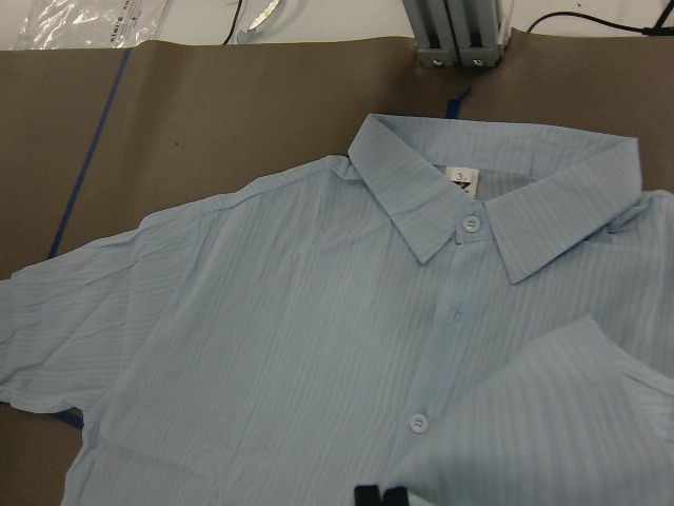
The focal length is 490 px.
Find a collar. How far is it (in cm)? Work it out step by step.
Position in the image: (583, 174)
Edge pixels: (372, 193), (625, 210)
Size in the image = √((625 - 372)² + (210 - 193)²) = 254 px
True size ≈ 18.0 cm
Depth = focal length · true size / size in the image = 490 · 18.0 / 254 = 34.7 cm
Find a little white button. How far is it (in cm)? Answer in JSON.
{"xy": [417, 422], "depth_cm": 33.8}
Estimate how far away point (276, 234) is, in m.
0.426
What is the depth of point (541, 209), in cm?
34.6
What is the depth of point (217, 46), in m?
0.520
